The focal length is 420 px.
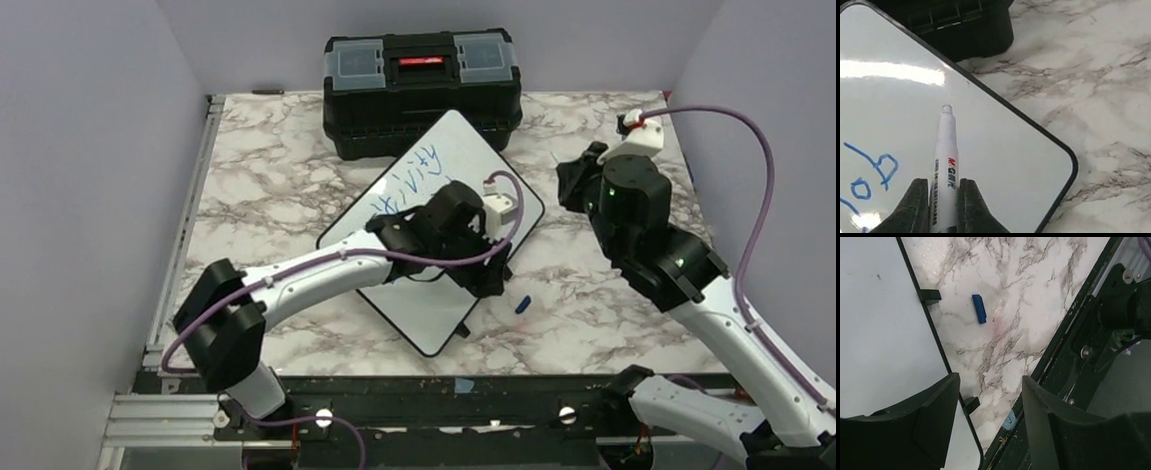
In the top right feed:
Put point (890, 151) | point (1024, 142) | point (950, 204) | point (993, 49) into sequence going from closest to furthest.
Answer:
point (950, 204) < point (890, 151) < point (1024, 142) < point (993, 49)

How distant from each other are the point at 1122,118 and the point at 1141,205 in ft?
0.34

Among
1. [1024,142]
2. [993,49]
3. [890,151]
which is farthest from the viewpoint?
[993,49]

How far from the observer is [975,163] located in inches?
16.43

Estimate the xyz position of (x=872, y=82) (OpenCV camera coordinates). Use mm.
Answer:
(-123, -34, 410)

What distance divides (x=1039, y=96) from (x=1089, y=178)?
0.391 ft

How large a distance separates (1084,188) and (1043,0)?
10.69 inches

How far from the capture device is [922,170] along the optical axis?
0.40 m

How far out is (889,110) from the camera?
1.341ft

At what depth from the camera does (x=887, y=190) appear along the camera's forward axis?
393 mm

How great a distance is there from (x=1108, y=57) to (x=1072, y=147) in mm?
125

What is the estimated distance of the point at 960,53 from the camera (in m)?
0.54

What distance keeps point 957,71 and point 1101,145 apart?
181mm

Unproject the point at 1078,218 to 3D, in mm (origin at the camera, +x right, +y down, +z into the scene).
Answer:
(87, 108, 442)

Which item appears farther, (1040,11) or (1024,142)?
(1040,11)

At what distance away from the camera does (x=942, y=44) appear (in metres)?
0.50

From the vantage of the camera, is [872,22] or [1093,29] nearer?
[872,22]

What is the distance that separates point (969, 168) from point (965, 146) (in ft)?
0.07

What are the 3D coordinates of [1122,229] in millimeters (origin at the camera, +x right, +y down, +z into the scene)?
(129, 115, 428)

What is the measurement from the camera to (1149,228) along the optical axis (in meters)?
0.42

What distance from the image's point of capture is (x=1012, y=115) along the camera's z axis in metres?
0.43

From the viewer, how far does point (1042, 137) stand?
17.26 inches
